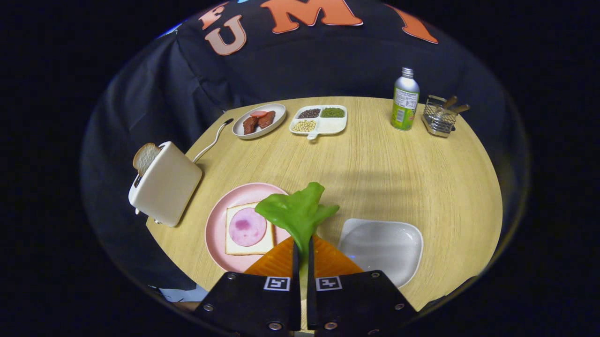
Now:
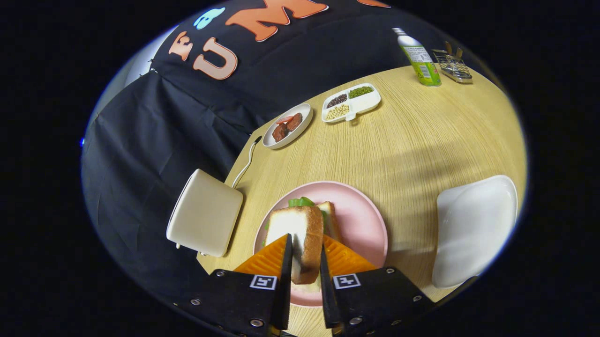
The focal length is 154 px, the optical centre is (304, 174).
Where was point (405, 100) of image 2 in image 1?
[364, 136]
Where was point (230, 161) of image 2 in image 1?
[196, 132]
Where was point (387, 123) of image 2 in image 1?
[338, 151]
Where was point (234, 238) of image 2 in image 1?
[187, 210]
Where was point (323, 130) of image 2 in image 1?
[286, 138]
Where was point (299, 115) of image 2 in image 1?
[272, 113]
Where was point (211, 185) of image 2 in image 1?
[177, 158]
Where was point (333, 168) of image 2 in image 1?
[282, 175]
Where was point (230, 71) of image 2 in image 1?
[232, 51]
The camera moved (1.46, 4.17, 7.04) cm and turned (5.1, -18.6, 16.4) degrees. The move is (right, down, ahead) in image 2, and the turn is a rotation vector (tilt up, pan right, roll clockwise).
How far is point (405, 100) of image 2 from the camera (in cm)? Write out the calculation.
Same point in image 1: (364, 136)
Lens distortion: too large to triangulate
Depth by eye ≈ 23.3 cm
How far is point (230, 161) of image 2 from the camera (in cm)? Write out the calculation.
Same point in image 1: (196, 132)
Lens distortion: too large to triangulate
Depth by eye ≈ 104.1 cm
